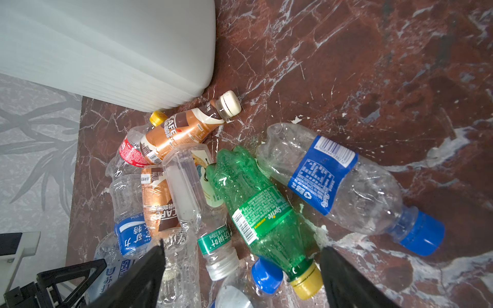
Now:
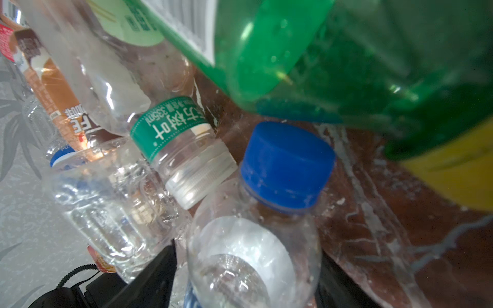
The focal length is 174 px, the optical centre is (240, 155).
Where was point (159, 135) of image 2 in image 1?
[213, 244]
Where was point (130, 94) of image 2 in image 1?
[206, 225]
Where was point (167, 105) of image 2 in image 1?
[218, 231]
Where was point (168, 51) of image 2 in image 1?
[223, 207]
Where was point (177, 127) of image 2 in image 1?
[221, 242]
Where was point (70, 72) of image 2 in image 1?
[186, 210]
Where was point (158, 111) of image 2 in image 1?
[214, 233]
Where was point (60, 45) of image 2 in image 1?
[188, 202]
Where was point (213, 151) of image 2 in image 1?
[232, 255]
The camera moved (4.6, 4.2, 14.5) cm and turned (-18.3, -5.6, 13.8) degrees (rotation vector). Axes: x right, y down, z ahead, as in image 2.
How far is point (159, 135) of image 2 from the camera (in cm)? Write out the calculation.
Match in image 1: (213, 244)
Lens distortion: small, but non-square pixels can throw off triangulation
Depth ≈ 8.6 cm
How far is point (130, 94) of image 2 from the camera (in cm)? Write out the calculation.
Match in image 1: (206, 225)
Lens distortion: small
Corrected for the turn = (206, 225) rotated by (18.3, 5.6, -13.8) degrees = (235, 170)
Disparity in x = 235 - 130 = 105 px
Pixels from centre = 235 - 240 = -5 px
Depth = (focal length · move right - pixels from centre · move ahead) / disparity = (174 · 4.6 - (-5) · 14.5) / 105 = (800.4 - (-72.5)) / 105 = 872.9 / 105 = 8.3 cm
